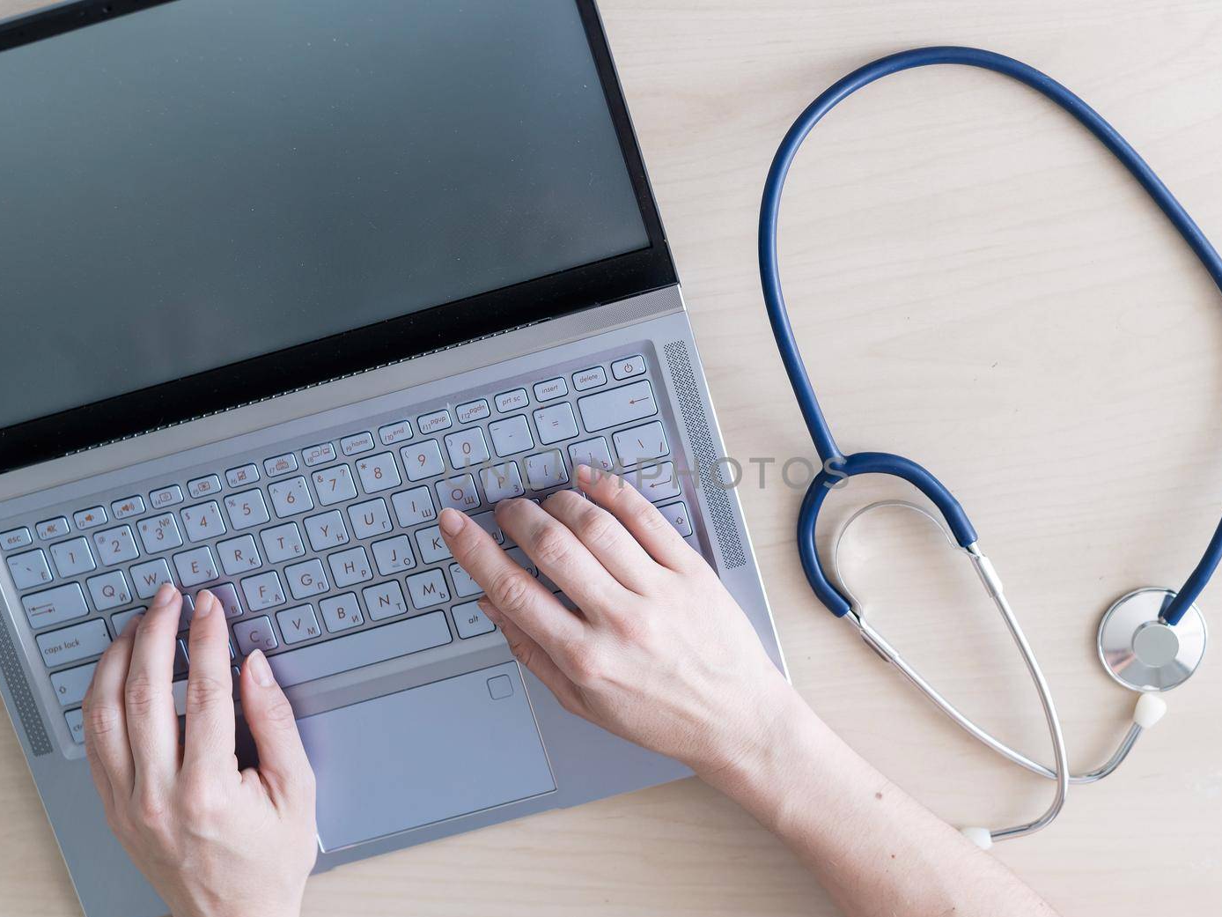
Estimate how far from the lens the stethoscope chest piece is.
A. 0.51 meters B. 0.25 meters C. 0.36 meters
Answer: A. 0.51 meters
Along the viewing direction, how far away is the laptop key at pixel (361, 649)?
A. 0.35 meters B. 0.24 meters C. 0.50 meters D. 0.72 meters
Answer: C. 0.50 meters
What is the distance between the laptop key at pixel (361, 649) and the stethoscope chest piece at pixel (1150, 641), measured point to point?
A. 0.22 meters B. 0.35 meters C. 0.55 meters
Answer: B. 0.35 meters
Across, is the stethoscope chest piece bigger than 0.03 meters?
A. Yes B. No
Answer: A. Yes
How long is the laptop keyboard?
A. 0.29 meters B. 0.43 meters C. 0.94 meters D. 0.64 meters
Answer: A. 0.29 meters
